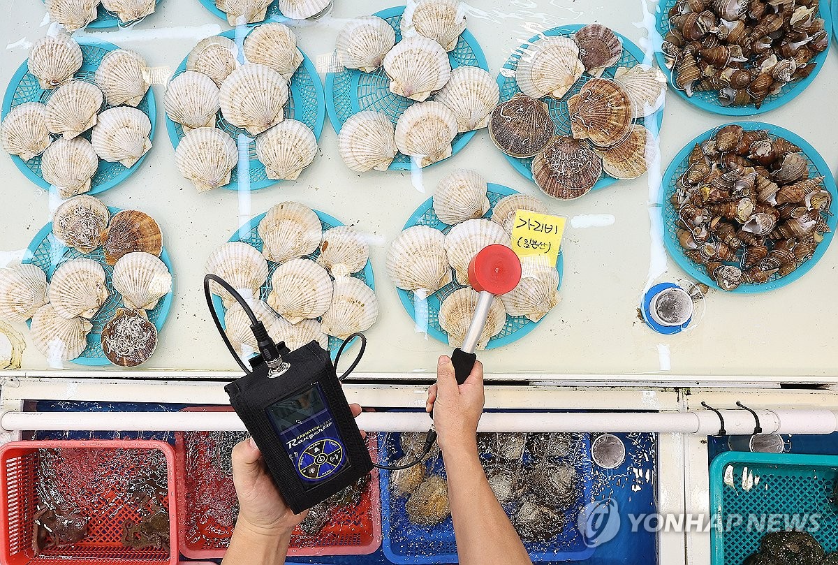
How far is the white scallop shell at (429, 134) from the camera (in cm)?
108.6
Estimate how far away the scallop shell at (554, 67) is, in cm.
109.1
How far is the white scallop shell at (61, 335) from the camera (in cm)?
111.9
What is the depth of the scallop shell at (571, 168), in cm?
109.6
